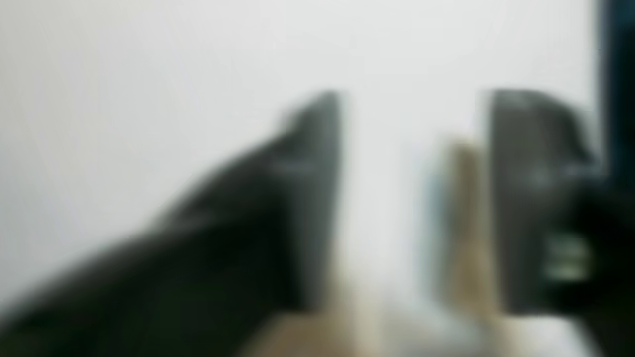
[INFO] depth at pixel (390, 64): 148 millimetres.
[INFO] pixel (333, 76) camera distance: 150 millimetres.
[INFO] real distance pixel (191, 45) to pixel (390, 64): 54 millimetres.
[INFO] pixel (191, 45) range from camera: 152 millimetres.
